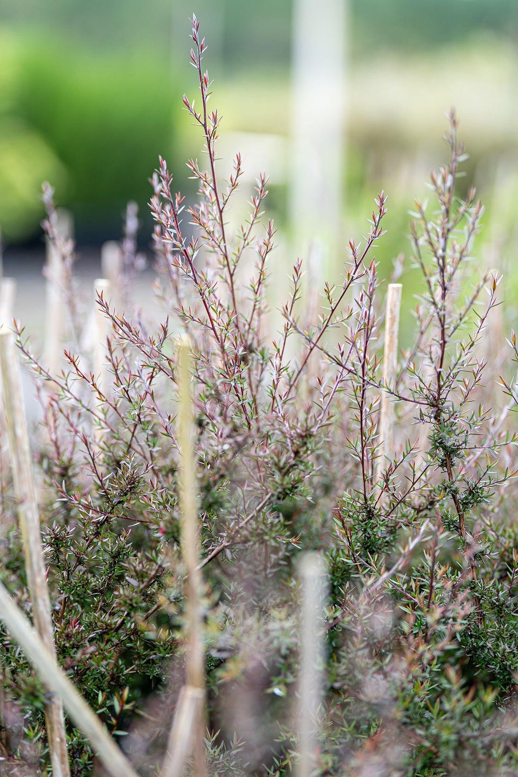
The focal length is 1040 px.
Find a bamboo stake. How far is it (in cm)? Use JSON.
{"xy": [388, 378], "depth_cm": 78.3}
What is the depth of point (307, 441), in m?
0.741
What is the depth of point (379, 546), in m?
0.773
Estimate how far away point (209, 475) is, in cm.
75.8
